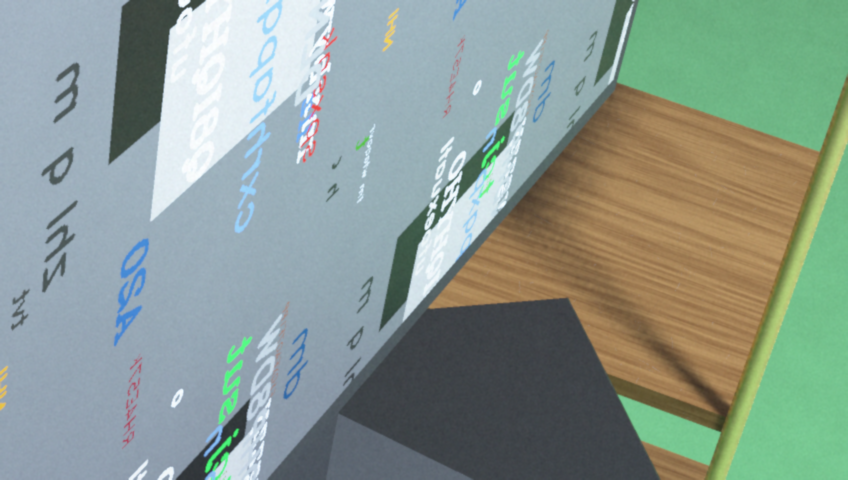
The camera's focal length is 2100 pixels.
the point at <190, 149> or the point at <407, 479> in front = The point at <190, 149>.
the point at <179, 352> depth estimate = 0.57 metres.
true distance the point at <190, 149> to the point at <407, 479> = 0.37 metres.
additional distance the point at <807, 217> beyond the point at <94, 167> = 0.67 metres.
